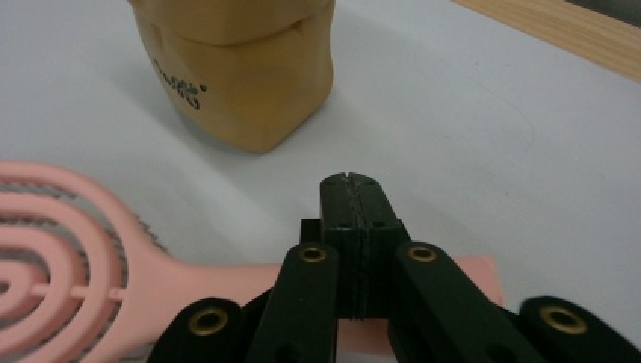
The camera is separated from the spot at x=538, y=114 by 0.17 m.
Weighing the spot at x=191, y=204 against the spot at x=174, y=67 for camera distance, the nearer is the spot at x=174, y=67.
The Euclidean distance from the spot at x=191, y=204 to the spot at x=538, y=114 measures 0.17 m.
Of the spot at x=221, y=257 and the spot at x=200, y=148, the camera is closer to the spot at x=221, y=257.
The camera is separated from the spot at x=209, y=180 by 0.14 m.
The real-world distance between the spot at x=221, y=257 and the spot at x=209, y=180 is approximately 0.04 m.
